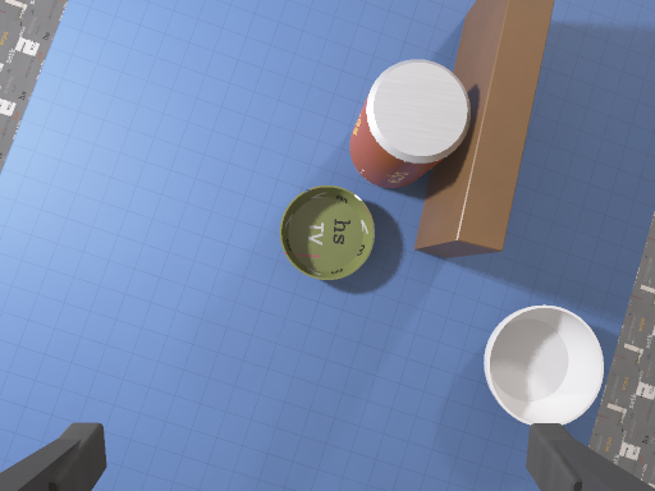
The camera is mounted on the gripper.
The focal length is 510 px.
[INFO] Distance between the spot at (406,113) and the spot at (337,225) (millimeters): 133 millimeters
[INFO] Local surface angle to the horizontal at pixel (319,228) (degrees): 0°
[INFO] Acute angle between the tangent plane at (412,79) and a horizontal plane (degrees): 0°
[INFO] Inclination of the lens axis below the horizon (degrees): 85°
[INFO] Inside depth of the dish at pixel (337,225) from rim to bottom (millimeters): 20 millimeters
